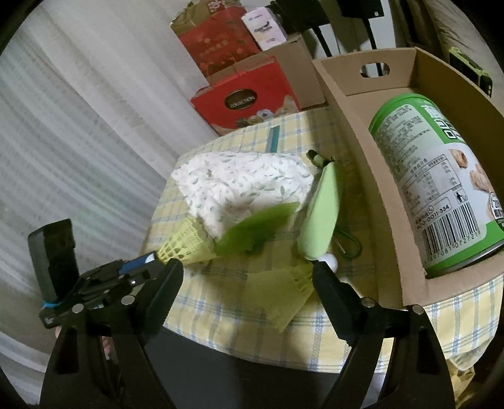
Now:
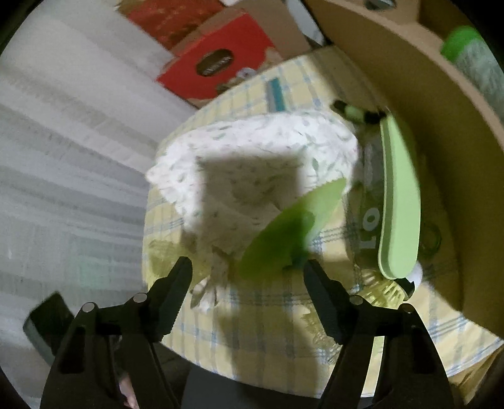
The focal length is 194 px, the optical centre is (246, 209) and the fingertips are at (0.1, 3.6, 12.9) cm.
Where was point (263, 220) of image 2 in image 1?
[240, 219]
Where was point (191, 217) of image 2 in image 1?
[195, 207]
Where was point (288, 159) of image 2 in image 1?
[265, 184]
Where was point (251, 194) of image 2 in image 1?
[237, 202]
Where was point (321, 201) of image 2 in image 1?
[279, 213]
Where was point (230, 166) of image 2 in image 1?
[227, 180]
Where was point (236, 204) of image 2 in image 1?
[225, 205]
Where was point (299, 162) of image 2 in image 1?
[271, 187]
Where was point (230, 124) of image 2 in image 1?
[235, 154]
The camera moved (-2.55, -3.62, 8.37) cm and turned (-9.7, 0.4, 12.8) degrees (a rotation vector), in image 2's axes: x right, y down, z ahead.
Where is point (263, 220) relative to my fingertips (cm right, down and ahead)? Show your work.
In image 1: (240, 219)
Lens distortion: small
Corrected for the turn = (240, 219) rotated by (9.7, -0.4, -12.8) degrees = (237, 188)
Parallax in y = 188 − 220 = -32 px
Pixels from centre = 188 − 209 = -21 px
Depth = (focal length × move down − pixels from centre × move ahead) ÷ parallax = (194 × (-3.62) − (-21) × 8.37) ÷ (-32) = (-702.28 − (-175.77)) ÷ (-32) = -526.51 ÷ (-32) = 16.5 cm
Right of the camera = (x − centre x) × depth ÷ focal length = (263 − 246) × 16.5 ÷ 194 = 1.4 cm
Down from the camera = (y − centre y) × depth ÷ focal length = (220 − 209) × 16.5 ÷ 194 = 0.9 cm
Offset = (right, down, depth) − fingertips = (1.4, 0.9, 16.5) − (0.1, 3.6, 12.9) = (1.3, -2.7, 3.6) cm
Between the fingers? no
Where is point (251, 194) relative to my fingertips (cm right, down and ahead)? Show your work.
In image 1: (237, 202)
Lens distortion: small
Corrected for the turn = (237, 202) rotated by (9.7, -0.4, -12.8) degrees = (230, 171)
Parallax in y = 171 − 194 = -23 px
Pixels from centre = 171 − 209 = -38 px
Depth = (focal length × move down − pixels from centre × move ahead) ÷ parallax = (194 × (-3.62) − (-38) × 8.37) ÷ (-23) = (-702.28 − (-318.06)) ÷ (-23) = -384.22 ÷ (-23) = 16.7 cm
Right of the camera = (x − centre x) × depth ÷ focal length = (251 − 246) × 16.7 ÷ 194 = 0.4 cm
Down from the camera = (y − centre y) × depth ÷ focal length = (194 − 209) × 16.7 ÷ 194 = -1.3 cm
Offset = (right, down, depth) − fingertips = (0.4, -1.3, 16.7) − (0.1, 3.6, 12.9) = (0.3, -4.9, 3.8) cm
Between the fingers? no
